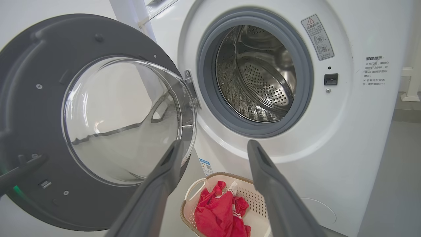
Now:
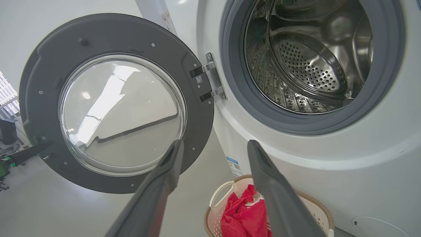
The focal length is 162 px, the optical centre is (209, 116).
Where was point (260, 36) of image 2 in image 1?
[229, 57]
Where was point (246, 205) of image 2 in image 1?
[216, 197]
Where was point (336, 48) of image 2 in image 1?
[285, 72]
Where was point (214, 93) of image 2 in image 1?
[191, 103]
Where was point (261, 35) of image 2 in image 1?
[230, 56]
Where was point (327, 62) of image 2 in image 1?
[279, 82]
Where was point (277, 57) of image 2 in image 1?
[242, 76]
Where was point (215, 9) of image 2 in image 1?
[194, 37]
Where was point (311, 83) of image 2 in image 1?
[268, 98]
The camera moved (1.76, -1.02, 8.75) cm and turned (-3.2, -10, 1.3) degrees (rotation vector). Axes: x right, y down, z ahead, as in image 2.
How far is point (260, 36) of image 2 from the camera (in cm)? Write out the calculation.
Same point in image 1: (229, 57)
Lens distortion: small
With the camera's turn undone = (229, 57) rotated by (3.2, 10, -1.3) degrees = (258, 43)
Parallax in y = 43 - 36 = 7 px, too small to triangulate
Estimated depth ≈ 54.8 cm
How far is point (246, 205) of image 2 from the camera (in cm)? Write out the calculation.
Same point in image 1: (216, 197)
Lens distortion: small
With the camera's turn undone = (216, 197) rotated by (3.2, 10, -1.3) degrees = (246, 187)
Parallax in y = 187 - 205 = -18 px
Pixels from centre = 187 - 116 = 71 px
Depth = (focal length * move down - pixels from centre * move ahead) / parallax = (162 * (-1.02) - 71 * 8.75) / (-18) = (-165.24 - 621.25) / (-18) = -786.49 / (-18) = 43.7 cm
